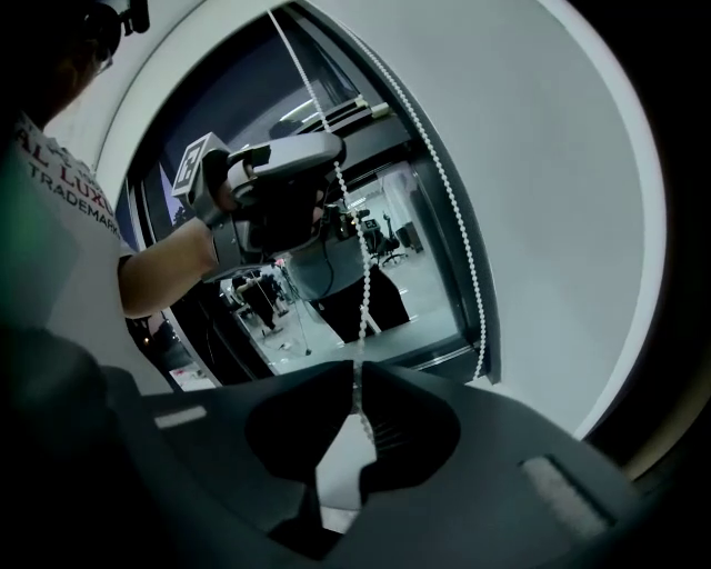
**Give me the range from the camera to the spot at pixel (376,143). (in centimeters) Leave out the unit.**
26.5

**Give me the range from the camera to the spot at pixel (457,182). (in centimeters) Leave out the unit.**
23.1

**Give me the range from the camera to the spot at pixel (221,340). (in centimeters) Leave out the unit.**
57.5

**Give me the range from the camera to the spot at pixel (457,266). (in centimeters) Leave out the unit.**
36.4

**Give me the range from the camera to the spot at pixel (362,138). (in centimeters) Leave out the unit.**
26.3

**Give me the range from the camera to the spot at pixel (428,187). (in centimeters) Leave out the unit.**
31.6

